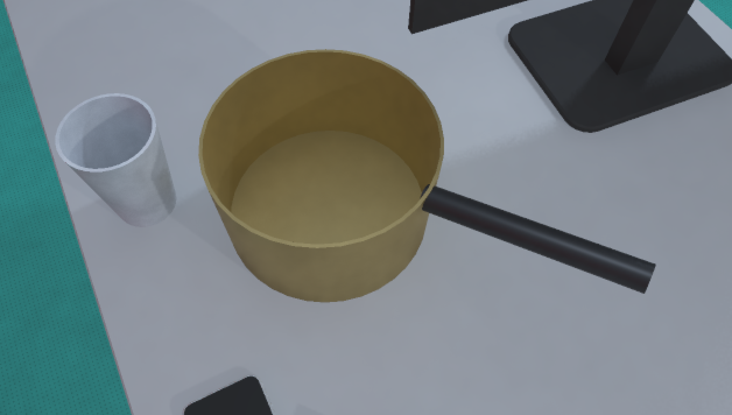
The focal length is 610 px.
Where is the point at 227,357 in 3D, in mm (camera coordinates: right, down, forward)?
(-119, 128, 522)

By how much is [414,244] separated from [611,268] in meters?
0.174

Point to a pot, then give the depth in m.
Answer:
(351, 180), 0.610 m

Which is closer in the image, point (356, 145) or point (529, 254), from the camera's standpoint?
point (529, 254)

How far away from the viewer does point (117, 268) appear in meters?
0.563

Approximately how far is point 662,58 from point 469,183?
0.929ft

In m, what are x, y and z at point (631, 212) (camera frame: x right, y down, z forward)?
(0.260, 0.005, 0.599)

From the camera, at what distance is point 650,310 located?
1.795 feet

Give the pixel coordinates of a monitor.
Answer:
(588, 29)

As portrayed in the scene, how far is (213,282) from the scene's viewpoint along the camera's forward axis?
0.557 metres

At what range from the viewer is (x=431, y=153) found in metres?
0.540

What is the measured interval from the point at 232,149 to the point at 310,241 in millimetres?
113

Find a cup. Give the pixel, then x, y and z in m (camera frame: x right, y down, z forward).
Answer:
(113, 142), at (-0.232, -0.060, 0.560)

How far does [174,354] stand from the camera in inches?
20.56

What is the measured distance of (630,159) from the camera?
24.86 inches

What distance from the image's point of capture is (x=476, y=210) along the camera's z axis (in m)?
0.457

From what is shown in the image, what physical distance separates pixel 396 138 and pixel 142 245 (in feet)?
0.870

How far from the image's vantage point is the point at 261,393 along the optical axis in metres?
0.498
